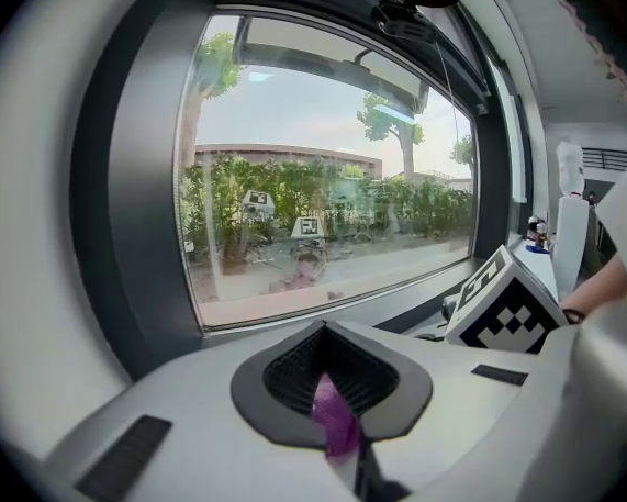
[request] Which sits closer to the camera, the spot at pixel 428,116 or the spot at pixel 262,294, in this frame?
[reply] spot at pixel 262,294
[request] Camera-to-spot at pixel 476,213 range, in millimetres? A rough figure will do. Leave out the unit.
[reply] 474
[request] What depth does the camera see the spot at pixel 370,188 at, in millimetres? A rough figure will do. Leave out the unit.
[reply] 304
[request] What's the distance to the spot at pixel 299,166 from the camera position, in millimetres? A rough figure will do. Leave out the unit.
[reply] 249
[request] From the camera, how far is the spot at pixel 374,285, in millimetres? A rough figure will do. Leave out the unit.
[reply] 352
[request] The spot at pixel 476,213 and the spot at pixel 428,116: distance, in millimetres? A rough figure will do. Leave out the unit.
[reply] 426
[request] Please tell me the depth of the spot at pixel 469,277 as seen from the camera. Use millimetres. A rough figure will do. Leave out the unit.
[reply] 365
